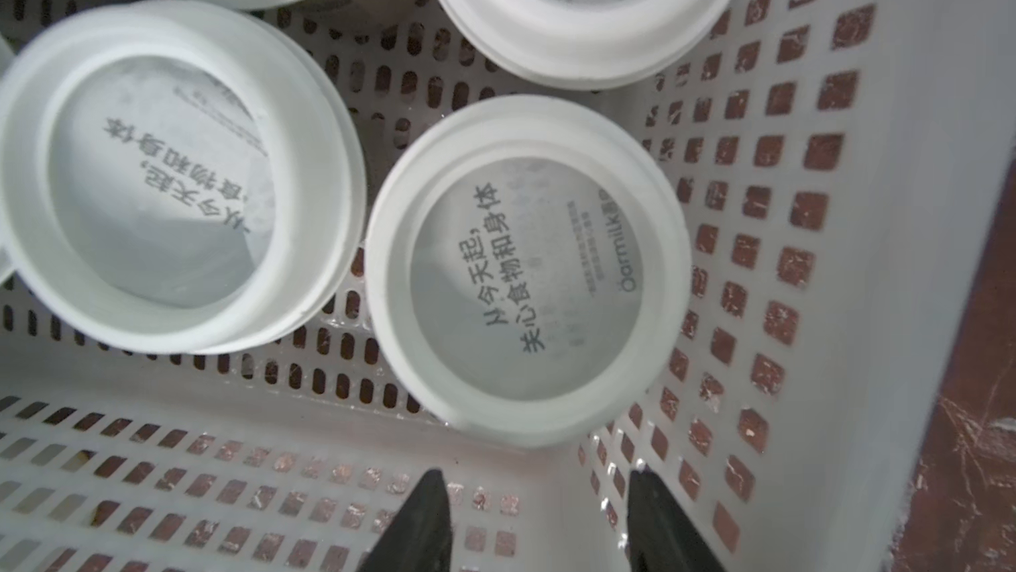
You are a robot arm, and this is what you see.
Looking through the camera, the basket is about 14.5 cm away.
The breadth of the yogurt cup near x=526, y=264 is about 6.7 cm.
